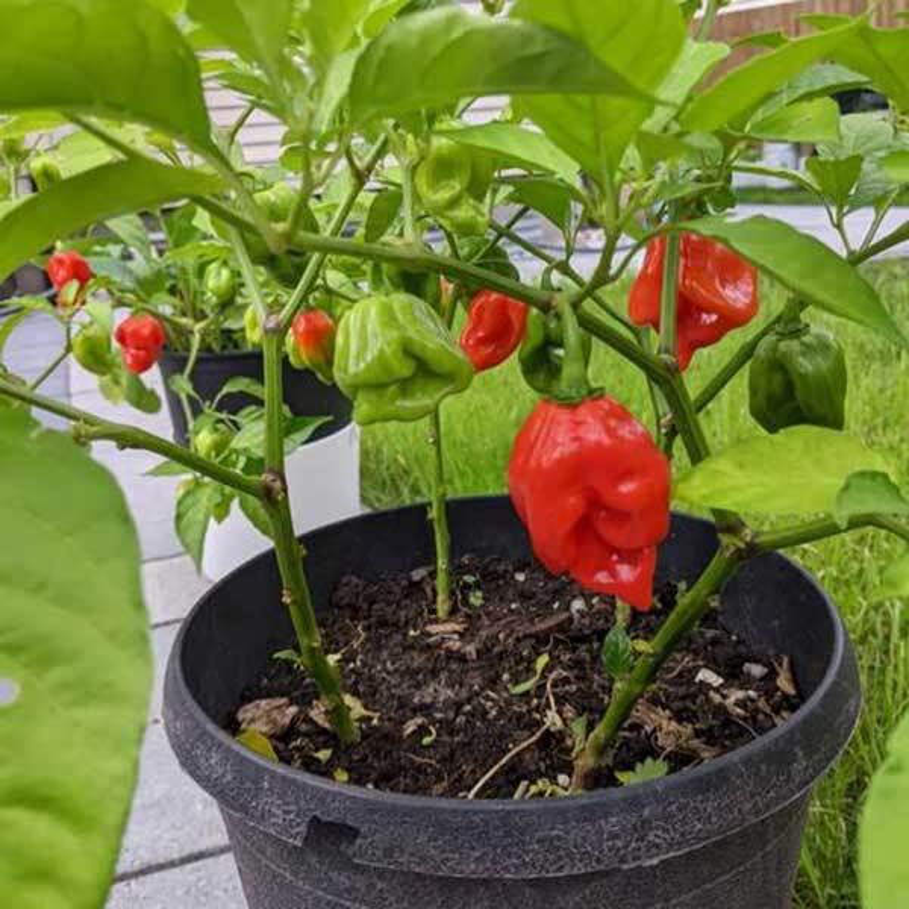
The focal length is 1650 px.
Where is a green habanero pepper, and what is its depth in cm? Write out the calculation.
Location: (397, 359)
Opposite edges: (341, 324), (456, 393)
Apparent span = √((456 − 341)² + (393 − 324)²) = 134 px
True span ≈ 3.5 cm
Depth = focal length × true span / apparent span = 1650 × 3.5 / 134 = 43.1 cm
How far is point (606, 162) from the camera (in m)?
0.378
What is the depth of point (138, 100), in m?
0.333
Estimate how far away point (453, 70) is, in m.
0.334
